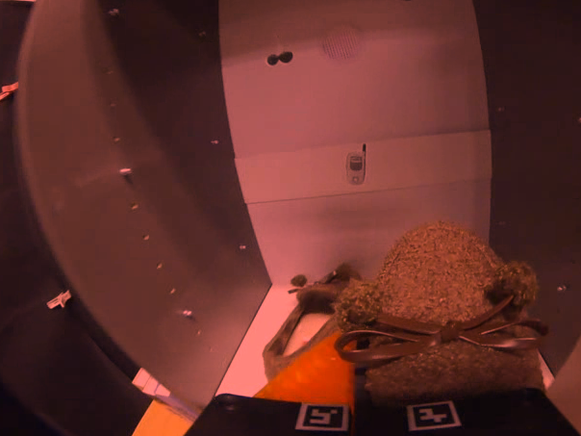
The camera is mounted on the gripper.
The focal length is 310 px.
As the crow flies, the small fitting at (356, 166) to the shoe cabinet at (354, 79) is 4.8 in.
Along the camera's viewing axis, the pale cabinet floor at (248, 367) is 12.3 in out.
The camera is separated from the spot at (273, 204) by 16.7 in.
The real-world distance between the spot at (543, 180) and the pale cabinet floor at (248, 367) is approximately 14.2 in.
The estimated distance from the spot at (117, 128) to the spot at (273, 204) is 9.7 in.
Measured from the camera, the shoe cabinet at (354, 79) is 12.9 in away.
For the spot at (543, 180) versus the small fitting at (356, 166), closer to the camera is the spot at (543, 180).
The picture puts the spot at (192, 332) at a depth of 11.3 in.
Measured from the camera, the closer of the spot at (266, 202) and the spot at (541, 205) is the spot at (541, 205).
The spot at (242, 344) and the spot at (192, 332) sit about 3.6 in from each other.
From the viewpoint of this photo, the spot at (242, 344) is 14.2 in away.
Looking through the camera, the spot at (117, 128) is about 8.5 in away.
